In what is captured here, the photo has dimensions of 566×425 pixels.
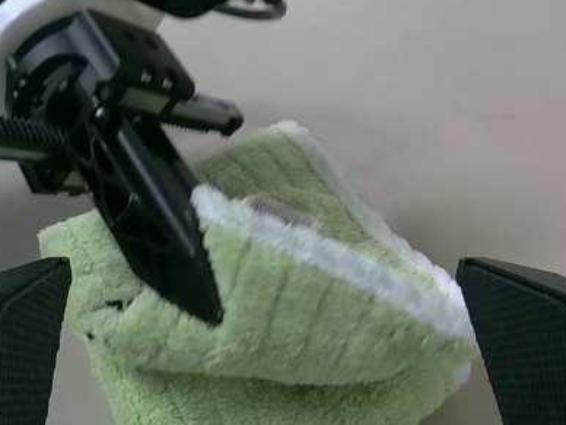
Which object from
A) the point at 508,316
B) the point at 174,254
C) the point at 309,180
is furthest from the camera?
the point at 309,180

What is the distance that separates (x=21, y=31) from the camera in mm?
175

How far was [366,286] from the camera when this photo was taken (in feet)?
0.514

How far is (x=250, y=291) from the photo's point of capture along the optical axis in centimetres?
15.1

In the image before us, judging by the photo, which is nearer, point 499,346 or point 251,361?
point 499,346

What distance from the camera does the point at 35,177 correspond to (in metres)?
0.182

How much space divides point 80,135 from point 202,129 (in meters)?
0.053

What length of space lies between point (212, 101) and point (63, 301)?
13.1cm

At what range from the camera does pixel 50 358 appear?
0.087 m

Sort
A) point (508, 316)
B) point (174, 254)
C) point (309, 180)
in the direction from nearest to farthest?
point (508, 316)
point (174, 254)
point (309, 180)

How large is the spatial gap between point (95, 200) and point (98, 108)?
2.8 centimetres

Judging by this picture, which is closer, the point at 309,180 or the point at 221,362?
the point at 221,362

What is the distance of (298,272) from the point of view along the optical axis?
0.151 m

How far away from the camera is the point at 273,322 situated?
154 millimetres

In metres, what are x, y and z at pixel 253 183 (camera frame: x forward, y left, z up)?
(0.234, 0.012, 0.011)

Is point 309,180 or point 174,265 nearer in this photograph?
point 174,265

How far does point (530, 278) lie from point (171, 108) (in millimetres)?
132

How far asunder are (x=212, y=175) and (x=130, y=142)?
0.074 meters

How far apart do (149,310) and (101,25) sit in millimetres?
90

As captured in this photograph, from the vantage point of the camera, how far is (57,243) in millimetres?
218

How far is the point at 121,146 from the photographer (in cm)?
16.4

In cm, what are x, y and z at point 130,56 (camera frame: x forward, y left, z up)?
(17.3, 4.7, 4.8)

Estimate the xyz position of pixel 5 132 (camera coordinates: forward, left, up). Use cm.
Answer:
(16.1, 8.2, 2.4)
